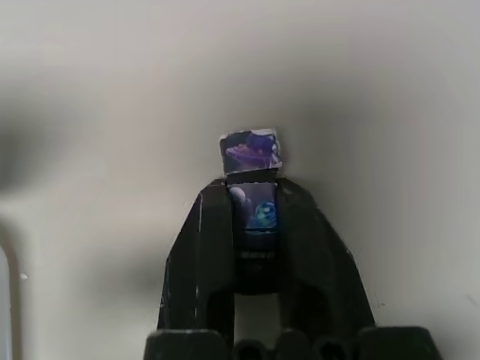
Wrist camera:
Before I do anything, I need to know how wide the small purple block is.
17 millimetres
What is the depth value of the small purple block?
107 millimetres
